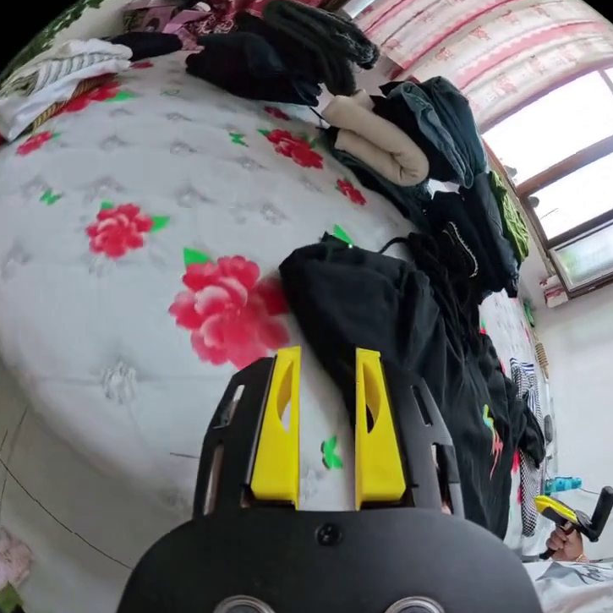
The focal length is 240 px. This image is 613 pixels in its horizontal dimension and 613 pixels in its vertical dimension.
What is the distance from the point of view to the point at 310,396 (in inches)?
11.64

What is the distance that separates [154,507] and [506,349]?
1.385 meters

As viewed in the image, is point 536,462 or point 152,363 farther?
point 536,462

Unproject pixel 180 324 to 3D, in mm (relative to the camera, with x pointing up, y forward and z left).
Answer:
(-16, 257, 146)

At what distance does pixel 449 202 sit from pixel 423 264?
0.273 meters

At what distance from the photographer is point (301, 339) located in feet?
1.083

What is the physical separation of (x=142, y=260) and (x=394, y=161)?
68.7cm

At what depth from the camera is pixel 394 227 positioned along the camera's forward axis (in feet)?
2.173

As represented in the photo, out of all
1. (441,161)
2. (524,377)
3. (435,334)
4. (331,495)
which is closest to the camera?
(331,495)

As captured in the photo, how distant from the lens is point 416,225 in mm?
771

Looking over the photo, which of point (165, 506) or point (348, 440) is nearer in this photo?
point (165, 506)

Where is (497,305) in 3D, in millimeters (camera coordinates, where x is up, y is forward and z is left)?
(51, 1098, -1095)

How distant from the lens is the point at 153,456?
179mm

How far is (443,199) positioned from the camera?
65.8cm

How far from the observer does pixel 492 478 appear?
413 millimetres

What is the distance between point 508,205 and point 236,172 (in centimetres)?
90.9

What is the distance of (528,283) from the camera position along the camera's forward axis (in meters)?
1.875

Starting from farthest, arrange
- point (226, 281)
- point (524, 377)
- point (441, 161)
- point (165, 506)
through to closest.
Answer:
point (524, 377), point (441, 161), point (226, 281), point (165, 506)

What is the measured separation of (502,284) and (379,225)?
1.529 ft

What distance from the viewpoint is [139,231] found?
0.279 meters

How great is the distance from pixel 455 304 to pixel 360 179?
1.526 feet

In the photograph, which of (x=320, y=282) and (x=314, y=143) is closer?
(x=320, y=282)

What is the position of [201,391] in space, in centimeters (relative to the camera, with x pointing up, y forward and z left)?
(-8.6, 23.4, 11.6)
